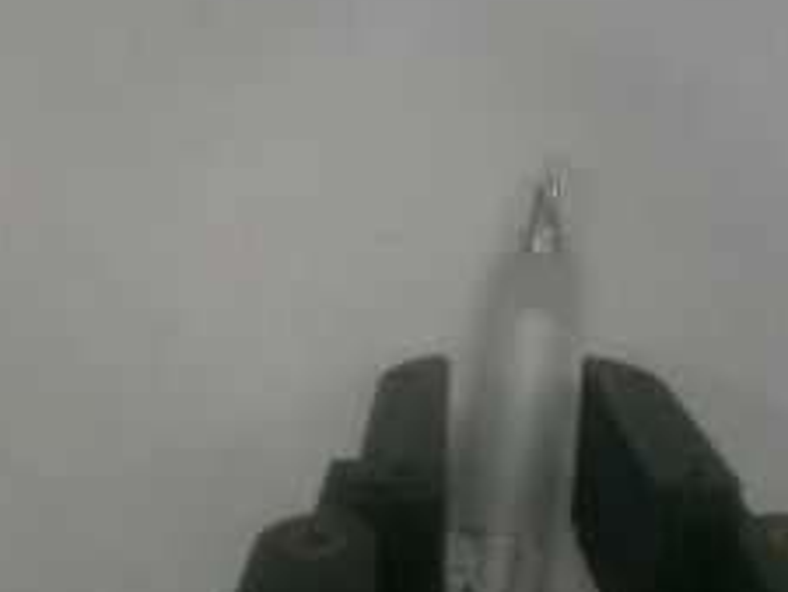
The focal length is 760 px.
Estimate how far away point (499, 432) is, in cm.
10.6
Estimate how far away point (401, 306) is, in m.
0.118
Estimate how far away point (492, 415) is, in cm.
10.7
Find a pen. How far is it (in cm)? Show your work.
Pixel: (502, 502)
Opposite edges: (468, 469), (548, 479)
Size in the image = sqrt((548 - 468)^2 + (479 - 469)^2) = 81 px
True size: about 1.1 cm
Distance from the camera = focal length * true size / size in the image = 760 * 1.1 / 81 = 10.3 cm
